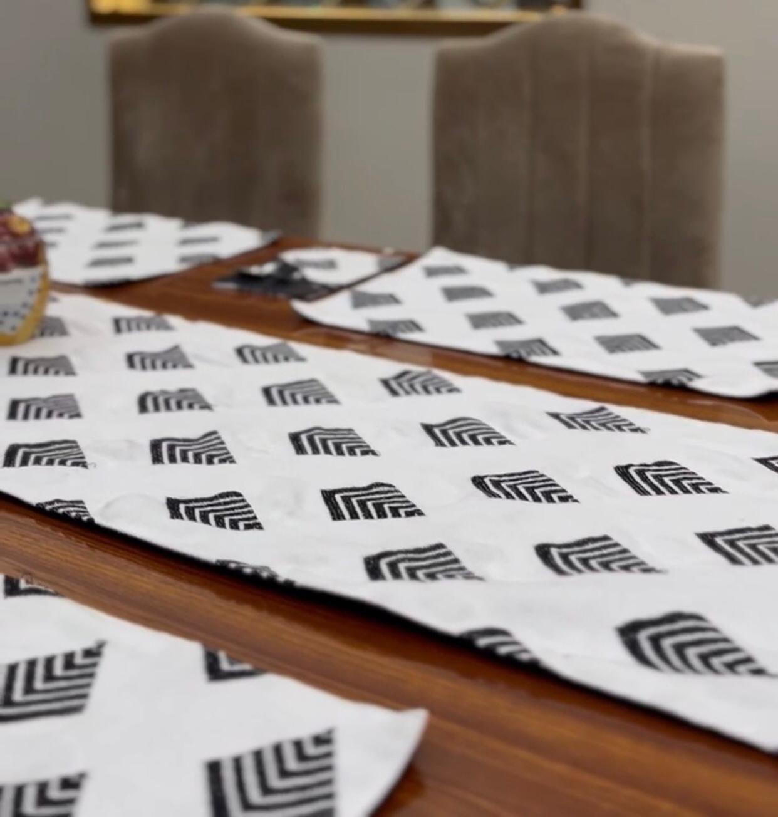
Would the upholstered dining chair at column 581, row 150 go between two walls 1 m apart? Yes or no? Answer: Yes.
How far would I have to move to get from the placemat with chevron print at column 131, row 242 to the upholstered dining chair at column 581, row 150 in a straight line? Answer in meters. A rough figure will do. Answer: 0.8 m.
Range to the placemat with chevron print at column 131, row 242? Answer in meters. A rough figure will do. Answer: 2.5 m.
